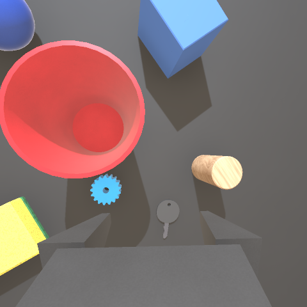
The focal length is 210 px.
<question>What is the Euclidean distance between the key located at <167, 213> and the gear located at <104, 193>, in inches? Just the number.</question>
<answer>3.1</answer>
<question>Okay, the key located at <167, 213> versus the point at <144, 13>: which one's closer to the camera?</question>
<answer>point at <144, 13></answer>
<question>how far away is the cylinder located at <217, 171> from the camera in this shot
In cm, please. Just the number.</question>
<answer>19.2</answer>
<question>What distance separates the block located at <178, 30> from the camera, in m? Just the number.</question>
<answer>0.177</answer>
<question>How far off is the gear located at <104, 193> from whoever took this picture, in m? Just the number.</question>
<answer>0.226</answer>
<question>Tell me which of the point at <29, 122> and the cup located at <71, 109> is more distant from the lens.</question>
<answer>cup located at <71, 109></answer>
